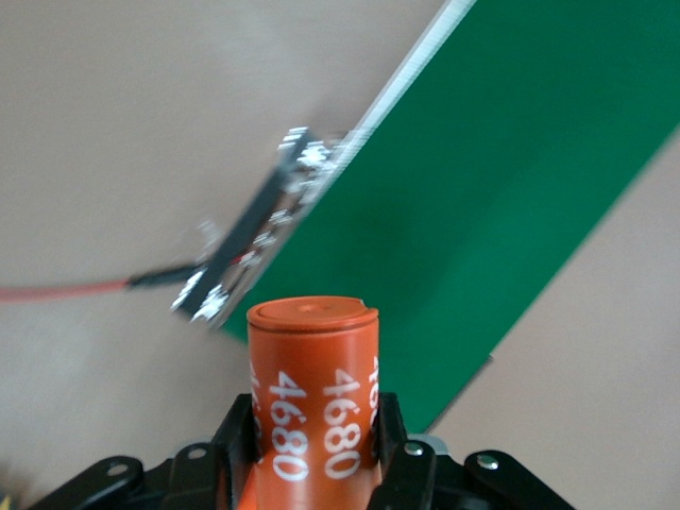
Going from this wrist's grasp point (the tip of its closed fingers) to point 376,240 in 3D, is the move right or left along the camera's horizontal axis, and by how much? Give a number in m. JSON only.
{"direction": "right", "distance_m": 0.029}

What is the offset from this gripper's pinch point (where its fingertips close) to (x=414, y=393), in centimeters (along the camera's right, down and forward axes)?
(5.5, 2.2, 9.5)

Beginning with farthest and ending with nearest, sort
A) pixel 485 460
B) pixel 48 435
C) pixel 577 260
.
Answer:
pixel 577 260, pixel 48 435, pixel 485 460

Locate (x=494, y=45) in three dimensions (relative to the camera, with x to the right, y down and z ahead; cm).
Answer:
(7.7, -11.0, 20.8)

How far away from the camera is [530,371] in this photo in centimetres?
36.1

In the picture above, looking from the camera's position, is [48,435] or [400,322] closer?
[400,322]

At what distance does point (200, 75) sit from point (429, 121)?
0.14 meters

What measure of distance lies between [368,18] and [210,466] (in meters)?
0.26

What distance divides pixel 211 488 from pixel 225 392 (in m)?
0.23

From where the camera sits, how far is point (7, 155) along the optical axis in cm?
24.4

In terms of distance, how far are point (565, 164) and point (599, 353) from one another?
0.22m

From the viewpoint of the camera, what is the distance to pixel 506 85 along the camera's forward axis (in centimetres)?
21.5

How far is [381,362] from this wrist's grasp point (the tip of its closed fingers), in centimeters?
9.2

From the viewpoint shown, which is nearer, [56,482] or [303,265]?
[303,265]

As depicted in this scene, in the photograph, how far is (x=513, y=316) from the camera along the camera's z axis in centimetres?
25.3

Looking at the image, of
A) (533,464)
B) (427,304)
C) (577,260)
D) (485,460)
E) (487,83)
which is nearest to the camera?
(485,460)

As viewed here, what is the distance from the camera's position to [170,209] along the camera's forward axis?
26.9 centimetres

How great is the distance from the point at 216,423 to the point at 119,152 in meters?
0.21

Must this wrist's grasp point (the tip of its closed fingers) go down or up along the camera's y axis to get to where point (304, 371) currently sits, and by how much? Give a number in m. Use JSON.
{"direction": "up", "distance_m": 0.028}

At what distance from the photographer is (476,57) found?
20.9 centimetres

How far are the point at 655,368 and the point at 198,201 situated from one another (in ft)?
1.41

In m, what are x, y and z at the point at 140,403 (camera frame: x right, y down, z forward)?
(-0.150, 0.107, 0.303)

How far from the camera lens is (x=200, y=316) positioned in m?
0.23

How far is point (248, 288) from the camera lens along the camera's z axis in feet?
0.73

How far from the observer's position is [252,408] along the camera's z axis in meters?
0.14

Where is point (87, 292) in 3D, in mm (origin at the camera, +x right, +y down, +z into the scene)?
(-172, 22, 274)

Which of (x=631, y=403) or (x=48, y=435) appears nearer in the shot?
(x=48, y=435)
